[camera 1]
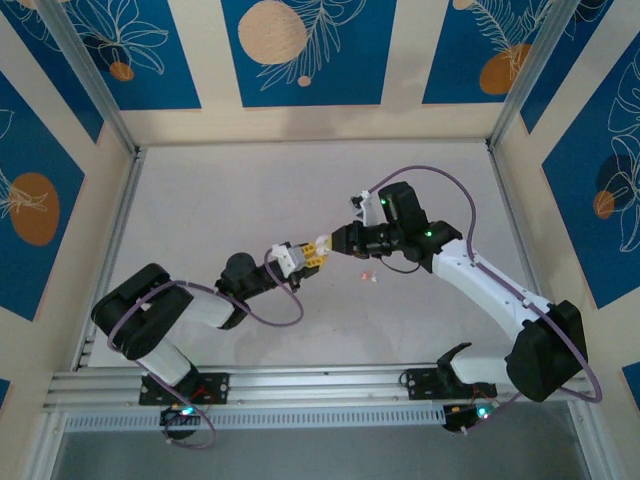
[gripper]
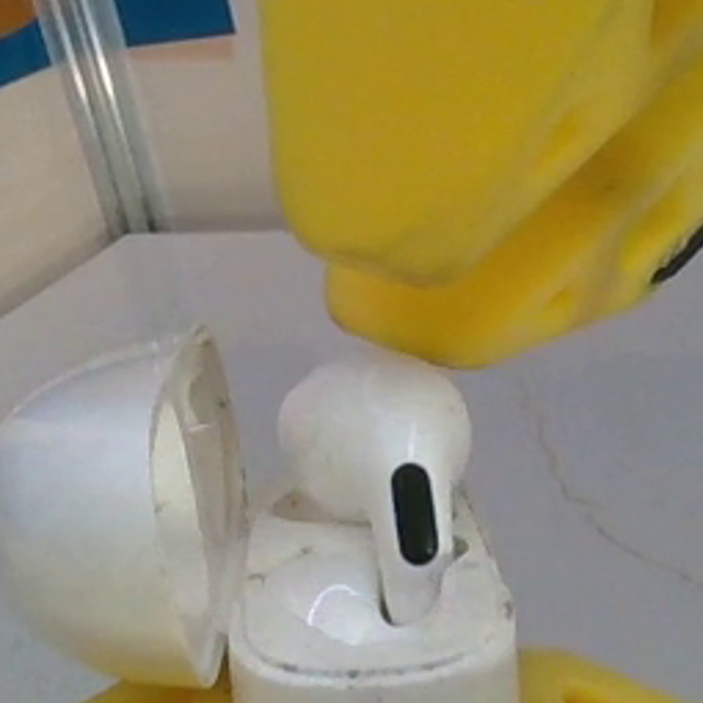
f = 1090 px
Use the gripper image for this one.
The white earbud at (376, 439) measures 12 mm across.
